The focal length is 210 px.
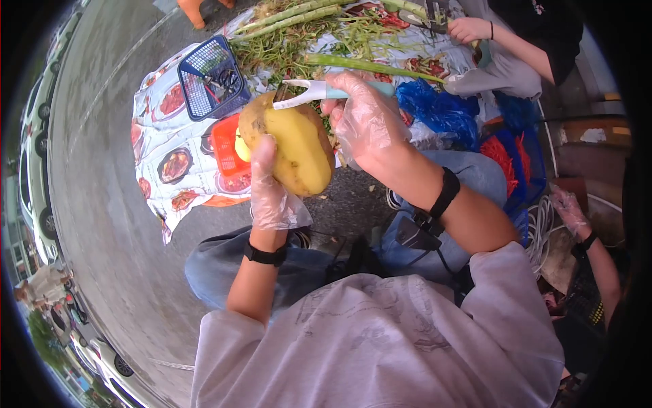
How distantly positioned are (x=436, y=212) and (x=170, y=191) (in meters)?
1.033

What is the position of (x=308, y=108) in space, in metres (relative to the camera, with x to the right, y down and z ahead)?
(-0.014, -0.117, 0.237)

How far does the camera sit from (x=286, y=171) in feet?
0.837

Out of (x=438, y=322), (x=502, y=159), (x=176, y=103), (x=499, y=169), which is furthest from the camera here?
(x=176, y=103)

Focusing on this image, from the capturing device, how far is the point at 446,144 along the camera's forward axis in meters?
0.706

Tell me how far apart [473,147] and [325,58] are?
2.111ft

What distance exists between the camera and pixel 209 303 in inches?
13.76

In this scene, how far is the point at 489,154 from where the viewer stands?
2.067ft

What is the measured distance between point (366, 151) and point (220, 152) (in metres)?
0.636

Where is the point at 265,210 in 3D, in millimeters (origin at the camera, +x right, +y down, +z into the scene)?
(-72, 9, 275)

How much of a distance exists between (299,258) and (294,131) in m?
0.337

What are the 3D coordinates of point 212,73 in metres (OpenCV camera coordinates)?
(-0.475, -0.581, 0.704)

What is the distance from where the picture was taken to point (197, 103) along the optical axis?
656mm

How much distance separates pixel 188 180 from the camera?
0.802 m

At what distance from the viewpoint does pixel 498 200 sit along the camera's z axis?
24.9 centimetres

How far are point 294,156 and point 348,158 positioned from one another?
0.064 meters

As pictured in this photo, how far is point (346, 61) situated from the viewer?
2.149 ft

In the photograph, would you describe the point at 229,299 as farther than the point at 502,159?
No

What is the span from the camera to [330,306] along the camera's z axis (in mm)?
294

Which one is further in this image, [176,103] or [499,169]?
[176,103]

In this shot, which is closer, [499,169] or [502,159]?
[499,169]

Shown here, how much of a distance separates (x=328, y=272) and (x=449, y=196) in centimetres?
32.1

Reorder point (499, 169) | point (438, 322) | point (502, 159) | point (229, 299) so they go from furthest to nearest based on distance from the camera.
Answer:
point (502, 159) > point (229, 299) > point (499, 169) > point (438, 322)
